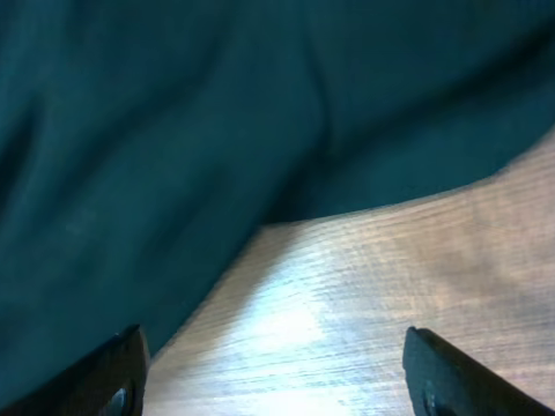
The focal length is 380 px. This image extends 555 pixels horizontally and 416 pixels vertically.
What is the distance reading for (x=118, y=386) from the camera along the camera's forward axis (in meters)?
0.08

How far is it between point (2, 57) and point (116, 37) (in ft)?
0.34

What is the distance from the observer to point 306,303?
168 millimetres

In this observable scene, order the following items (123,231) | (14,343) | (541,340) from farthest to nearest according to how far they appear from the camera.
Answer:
(14,343) → (123,231) → (541,340)

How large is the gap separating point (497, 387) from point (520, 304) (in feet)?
0.28

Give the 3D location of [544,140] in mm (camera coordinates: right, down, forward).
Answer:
(90, -23, 124)

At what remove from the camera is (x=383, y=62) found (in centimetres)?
14.4

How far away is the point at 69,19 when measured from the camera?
21.7 cm

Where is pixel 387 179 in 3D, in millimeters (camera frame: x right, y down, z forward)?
(44, -11, 147)

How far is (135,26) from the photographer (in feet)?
0.65

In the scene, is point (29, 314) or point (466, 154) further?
point (29, 314)

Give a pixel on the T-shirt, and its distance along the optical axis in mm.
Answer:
(208, 116), 184 mm

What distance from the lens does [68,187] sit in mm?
225

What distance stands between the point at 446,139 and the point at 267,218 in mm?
82

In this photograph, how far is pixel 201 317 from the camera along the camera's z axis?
19.4 centimetres

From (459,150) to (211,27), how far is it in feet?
0.41

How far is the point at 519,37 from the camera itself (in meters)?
0.12

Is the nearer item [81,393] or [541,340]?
[81,393]
